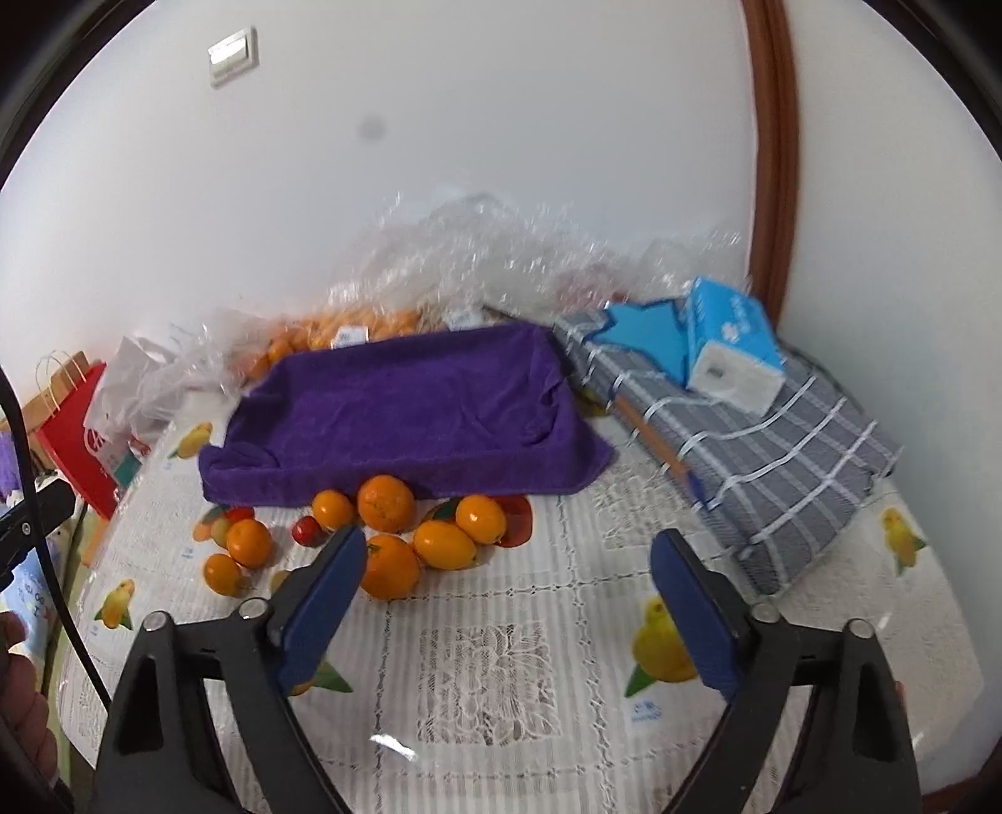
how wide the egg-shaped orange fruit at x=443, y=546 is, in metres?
0.041 m or so.
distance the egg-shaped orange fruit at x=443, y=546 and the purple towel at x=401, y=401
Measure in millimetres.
About 197 mm, straight-line.
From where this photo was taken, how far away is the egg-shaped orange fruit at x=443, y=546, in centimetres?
The depth is 23.7 cm.
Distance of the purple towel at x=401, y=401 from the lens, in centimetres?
The depth is 39.0 cm.
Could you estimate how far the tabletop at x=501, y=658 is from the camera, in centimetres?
Maybe 19.7 cm.
